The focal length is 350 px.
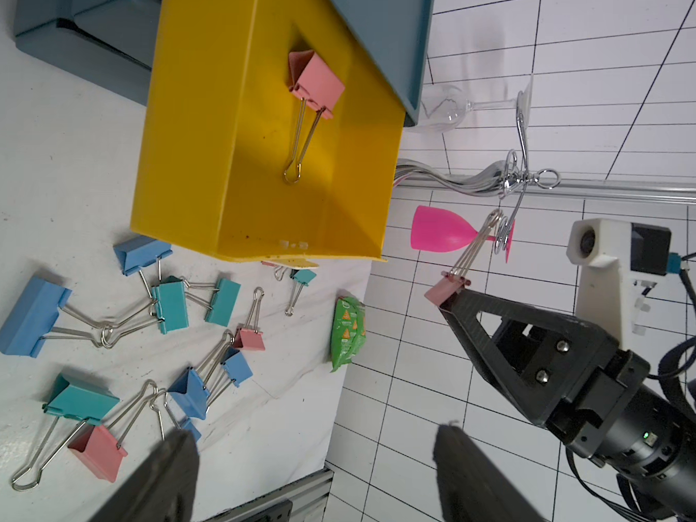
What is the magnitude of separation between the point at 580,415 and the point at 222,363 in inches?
14.40

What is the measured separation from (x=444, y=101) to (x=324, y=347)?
47.5 cm

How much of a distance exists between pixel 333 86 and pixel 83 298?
26.0 centimetres

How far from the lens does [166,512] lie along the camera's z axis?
0.237ft

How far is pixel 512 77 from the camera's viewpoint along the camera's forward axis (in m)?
0.625

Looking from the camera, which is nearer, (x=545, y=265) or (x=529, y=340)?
(x=529, y=340)

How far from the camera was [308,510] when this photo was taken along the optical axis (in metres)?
0.759

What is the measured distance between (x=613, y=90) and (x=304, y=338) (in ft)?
2.086

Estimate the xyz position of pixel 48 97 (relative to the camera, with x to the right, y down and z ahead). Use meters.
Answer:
(-0.218, -0.112, 0.223)

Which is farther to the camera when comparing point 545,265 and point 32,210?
point 545,265

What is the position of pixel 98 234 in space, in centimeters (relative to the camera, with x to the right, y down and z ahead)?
(-21.3, -2.1, 27.1)

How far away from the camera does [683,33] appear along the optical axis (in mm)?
495

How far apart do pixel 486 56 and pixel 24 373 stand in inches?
28.07

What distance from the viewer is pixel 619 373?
20.7 centimetres

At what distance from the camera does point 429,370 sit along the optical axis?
0.859 metres

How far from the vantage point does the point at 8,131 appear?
0.674 feet

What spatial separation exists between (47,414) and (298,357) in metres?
0.404

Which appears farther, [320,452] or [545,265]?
[545,265]

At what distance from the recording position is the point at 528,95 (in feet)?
1.692

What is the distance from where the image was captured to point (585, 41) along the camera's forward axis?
537 mm

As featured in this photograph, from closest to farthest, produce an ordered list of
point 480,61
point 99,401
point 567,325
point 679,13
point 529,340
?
point 567,325 → point 529,340 → point 99,401 → point 679,13 → point 480,61

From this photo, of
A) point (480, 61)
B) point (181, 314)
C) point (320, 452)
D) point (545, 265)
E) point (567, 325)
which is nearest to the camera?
point (567, 325)

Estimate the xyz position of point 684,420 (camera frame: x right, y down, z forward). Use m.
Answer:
(0.188, 0.084, 0.227)
